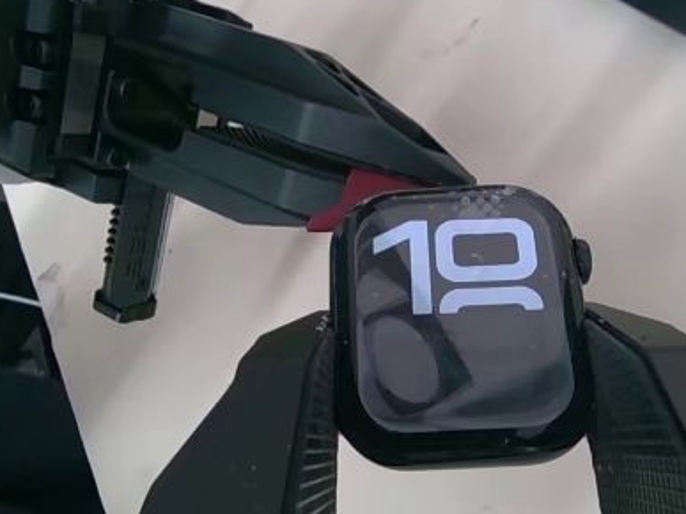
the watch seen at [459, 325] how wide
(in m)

0.033

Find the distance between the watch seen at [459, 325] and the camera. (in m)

0.093

